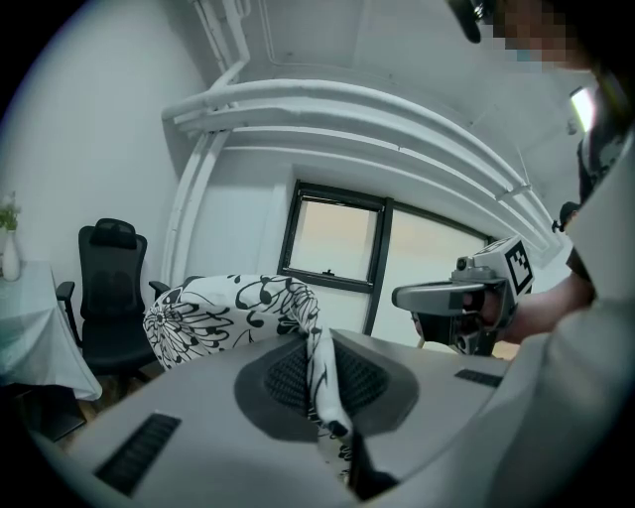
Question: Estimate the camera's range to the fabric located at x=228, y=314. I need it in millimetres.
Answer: Estimated at 111 mm.

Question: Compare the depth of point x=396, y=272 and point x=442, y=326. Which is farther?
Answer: I'd go with point x=396, y=272.

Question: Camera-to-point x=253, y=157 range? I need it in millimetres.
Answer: It's 806 mm away.

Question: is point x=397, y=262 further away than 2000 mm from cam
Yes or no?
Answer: no

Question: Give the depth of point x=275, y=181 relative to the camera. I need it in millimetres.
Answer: The depth is 801 mm.

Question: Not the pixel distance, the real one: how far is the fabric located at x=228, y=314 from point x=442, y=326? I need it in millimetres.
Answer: My estimate is 254 mm.

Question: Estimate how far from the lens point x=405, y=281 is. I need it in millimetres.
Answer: Maybe 906 mm.

